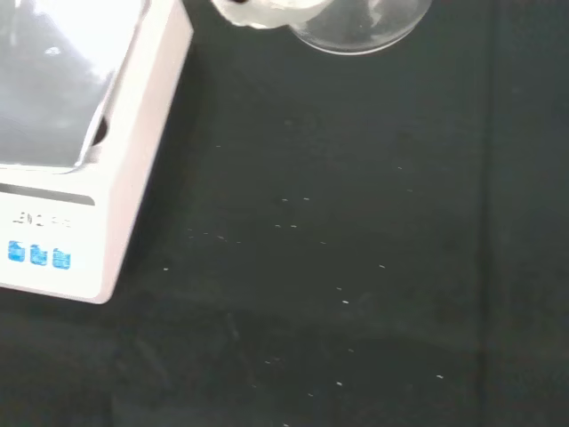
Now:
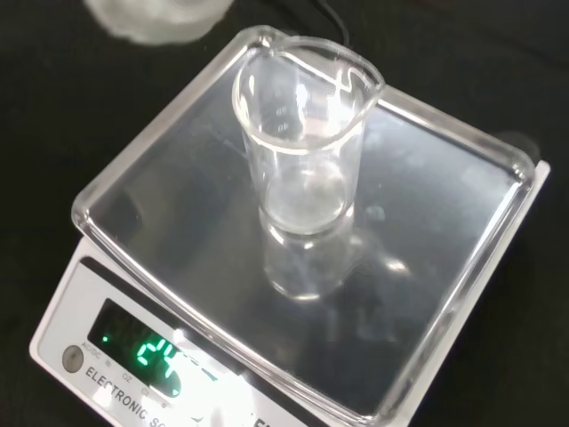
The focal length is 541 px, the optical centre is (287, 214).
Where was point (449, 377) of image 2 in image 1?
[169, 154]
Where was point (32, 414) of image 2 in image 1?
out of view
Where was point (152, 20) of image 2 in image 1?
out of view
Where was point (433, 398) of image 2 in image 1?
[162, 171]
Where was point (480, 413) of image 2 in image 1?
[195, 167]
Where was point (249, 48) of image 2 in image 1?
out of view
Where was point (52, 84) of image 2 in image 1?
out of view
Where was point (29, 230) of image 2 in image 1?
out of view
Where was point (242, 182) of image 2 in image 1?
out of view
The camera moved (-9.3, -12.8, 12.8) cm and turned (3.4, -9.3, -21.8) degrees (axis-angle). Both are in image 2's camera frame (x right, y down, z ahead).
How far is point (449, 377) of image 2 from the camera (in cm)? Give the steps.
Same point in image 1: (169, 154)
Lens distortion: small
Corrected for the turn = (169, 154) rotated by (-3.4, 9.3, 21.8) degrees = (281, 164)
Shift in y = 164 - 377 = -213 px
Pixels from centre = 164 - 214 = -50 px
Depth = (focal length * move down - pixels from centre * move ahead) / shift = (541 * (-12.8) - (-50) * 12.8) / (-213) = (-6924.8 - (-640)) / (-213) = -6284.8 / (-213) = 29.5 cm
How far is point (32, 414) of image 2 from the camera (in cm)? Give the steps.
Same point in image 1: out of view, so can't triangulate
Depth ~ 30.4 cm
